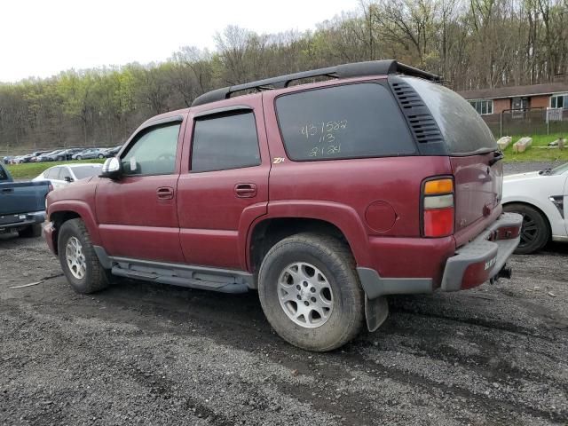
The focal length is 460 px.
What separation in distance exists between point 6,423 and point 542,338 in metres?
3.69

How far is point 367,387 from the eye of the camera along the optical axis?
2.90m

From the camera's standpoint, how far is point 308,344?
11.1 ft

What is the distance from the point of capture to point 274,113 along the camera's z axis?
359 centimetres

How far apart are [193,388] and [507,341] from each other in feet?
7.60

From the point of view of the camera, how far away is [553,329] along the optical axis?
361 cm

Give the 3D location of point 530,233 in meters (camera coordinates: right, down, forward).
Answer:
(3.26, 0.28, 6.04)

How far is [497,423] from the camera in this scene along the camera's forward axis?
2461 mm

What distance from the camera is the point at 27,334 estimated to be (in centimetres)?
410

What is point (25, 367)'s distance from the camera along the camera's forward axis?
3.43 m

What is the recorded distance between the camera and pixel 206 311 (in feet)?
14.5

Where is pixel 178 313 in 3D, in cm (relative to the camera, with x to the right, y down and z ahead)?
(-102, 98, 442)

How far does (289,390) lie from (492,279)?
172 cm

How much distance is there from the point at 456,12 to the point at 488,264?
192ft

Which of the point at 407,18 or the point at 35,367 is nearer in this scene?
the point at 35,367

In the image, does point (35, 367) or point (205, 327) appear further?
point (205, 327)

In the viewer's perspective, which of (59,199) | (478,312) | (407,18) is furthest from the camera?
(407,18)

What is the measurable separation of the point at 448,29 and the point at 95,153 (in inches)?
1729

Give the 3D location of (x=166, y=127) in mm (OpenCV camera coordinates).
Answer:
(-1132, -825, 4395)

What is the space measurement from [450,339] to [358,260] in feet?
3.58

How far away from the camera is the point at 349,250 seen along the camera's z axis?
3264mm

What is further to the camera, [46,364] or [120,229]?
[120,229]

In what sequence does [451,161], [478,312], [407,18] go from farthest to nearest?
[407,18]
[478,312]
[451,161]
